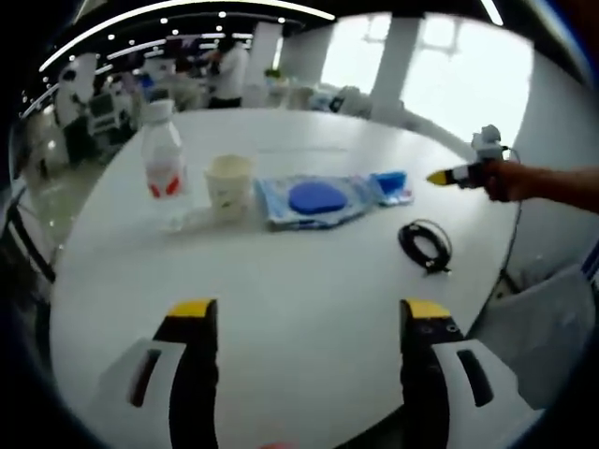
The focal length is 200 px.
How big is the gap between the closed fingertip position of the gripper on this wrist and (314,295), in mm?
97

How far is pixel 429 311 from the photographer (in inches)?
3.38

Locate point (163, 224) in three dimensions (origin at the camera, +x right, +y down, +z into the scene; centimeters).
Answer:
(-21.4, 0.7, 23.9)

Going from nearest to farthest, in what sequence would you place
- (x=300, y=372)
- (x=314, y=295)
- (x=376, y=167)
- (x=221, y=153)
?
(x=300, y=372)
(x=314, y=295)
(x=221, y=153)
(x=376, y=167)

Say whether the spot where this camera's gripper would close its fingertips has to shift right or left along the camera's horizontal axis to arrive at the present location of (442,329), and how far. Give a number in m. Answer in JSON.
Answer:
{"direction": "right", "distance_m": 0.068}

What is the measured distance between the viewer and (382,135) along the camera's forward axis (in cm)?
97.1

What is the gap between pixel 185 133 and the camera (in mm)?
523

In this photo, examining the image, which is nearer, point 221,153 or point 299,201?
point 299,201

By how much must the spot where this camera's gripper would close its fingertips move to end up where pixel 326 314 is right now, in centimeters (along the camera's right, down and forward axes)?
(2.3, 5.2, 7.4)

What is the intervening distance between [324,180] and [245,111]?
705mm

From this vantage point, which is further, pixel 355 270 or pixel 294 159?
pixel 294 159

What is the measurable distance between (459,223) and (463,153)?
207.7 cm

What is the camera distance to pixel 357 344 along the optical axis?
0.175 meters

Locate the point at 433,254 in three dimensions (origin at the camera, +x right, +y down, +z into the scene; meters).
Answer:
(0.228, 0.063, 0.304)

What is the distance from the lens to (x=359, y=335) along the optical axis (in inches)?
7.21

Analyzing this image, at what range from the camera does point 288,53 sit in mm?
4201

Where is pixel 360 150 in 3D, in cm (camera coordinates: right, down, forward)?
(18.6, -24.5, 65.2)

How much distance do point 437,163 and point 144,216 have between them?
1.163 meters

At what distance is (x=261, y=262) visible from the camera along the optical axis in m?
0.235

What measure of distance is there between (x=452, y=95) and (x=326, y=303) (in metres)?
2.792

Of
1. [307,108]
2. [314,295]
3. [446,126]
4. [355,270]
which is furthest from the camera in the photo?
[307,108]

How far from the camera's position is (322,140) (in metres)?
0.634

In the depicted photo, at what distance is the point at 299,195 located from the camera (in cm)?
33.5

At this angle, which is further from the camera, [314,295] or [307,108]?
[307,108]

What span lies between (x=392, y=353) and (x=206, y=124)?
80.6cm

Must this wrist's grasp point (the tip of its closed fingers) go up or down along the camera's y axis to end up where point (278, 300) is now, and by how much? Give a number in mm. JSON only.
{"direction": "down", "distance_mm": 37}

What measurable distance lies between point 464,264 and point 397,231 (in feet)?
0.556
